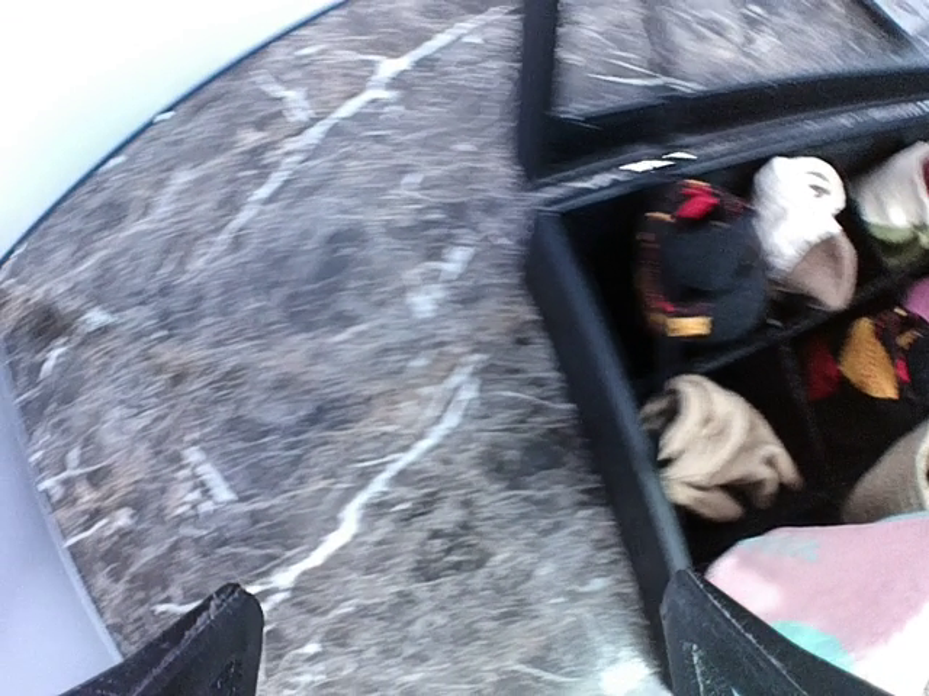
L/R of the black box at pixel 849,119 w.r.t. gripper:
Right
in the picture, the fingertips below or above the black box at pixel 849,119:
Below
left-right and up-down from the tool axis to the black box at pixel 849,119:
Right by 20.5 cm and up by 12.3 cm
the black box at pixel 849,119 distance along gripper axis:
15.6 cm
